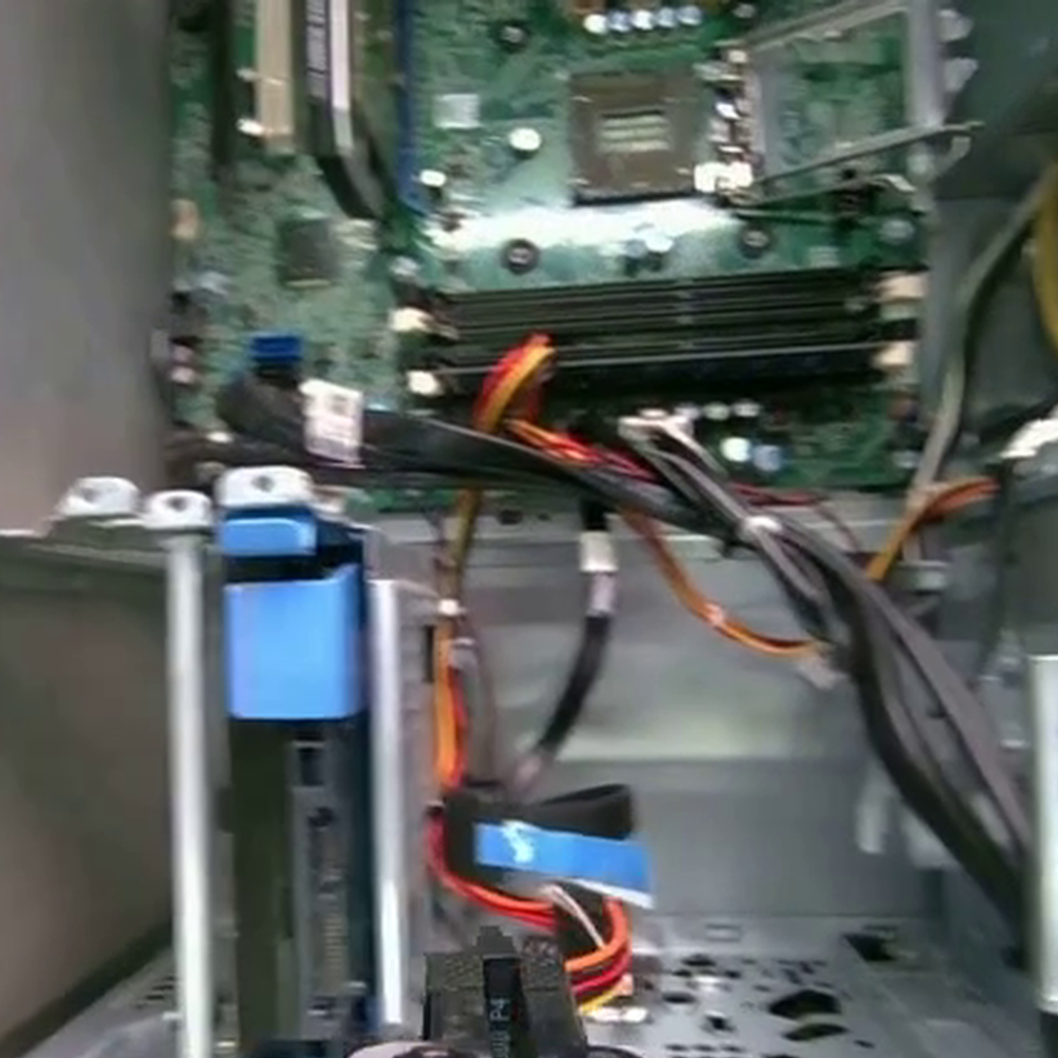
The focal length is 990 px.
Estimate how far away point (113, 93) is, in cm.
30.0
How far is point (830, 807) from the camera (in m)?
0.324
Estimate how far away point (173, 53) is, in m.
0.343
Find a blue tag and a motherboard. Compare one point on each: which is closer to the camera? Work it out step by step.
Blue tag: pixel (606, 865), depth ≈ 20.7 cm
Motherboard: pixel (673, 187), depth ≈ 31.5 cm
Compare the depths: 20.7 < 31.5
Closer: blue tag
